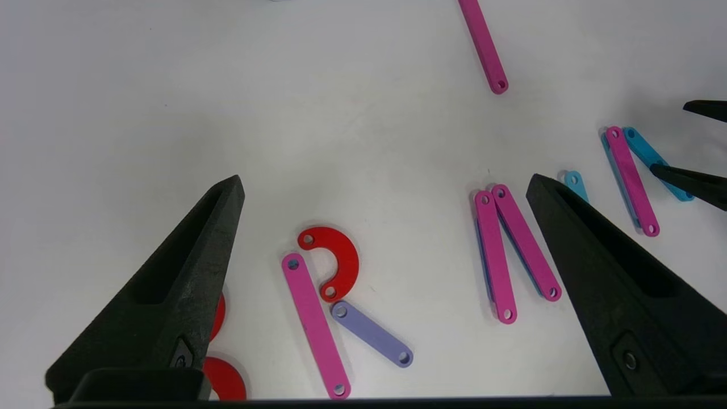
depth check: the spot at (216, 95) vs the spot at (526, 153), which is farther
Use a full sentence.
Between the spot at (216, 95) and the spot at (526, 153), the greater distance from the camera belongs to the spot at (526, 153).
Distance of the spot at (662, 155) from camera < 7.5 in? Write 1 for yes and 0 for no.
0
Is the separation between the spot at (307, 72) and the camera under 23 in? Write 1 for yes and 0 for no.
1
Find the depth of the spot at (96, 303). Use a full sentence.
The camera sees the spot at (96, 303) at a depth of 11.4 in.
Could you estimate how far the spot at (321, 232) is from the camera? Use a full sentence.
The estimated depth of the spot at (321, 232) from the camera is 13.1 in.
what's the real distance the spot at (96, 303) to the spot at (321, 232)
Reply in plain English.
Straight-line distance, the spot at (96, 303) to the spot at (321, 232): 7.4 in.
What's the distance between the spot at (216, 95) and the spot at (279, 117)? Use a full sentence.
Going straight from the spot at (216, 95) to the spot at (279, 117) covers 2.4 in.
